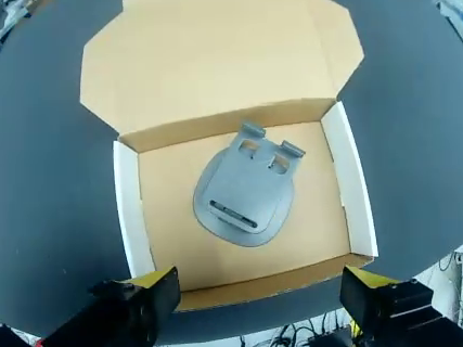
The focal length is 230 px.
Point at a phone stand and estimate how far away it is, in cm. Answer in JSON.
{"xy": [243, 195], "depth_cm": 19.5}
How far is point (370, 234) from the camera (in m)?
0.187
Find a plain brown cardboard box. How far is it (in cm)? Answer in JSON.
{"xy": [218, 42], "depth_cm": 17.3}
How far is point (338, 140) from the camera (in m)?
0.207
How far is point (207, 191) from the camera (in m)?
0.194
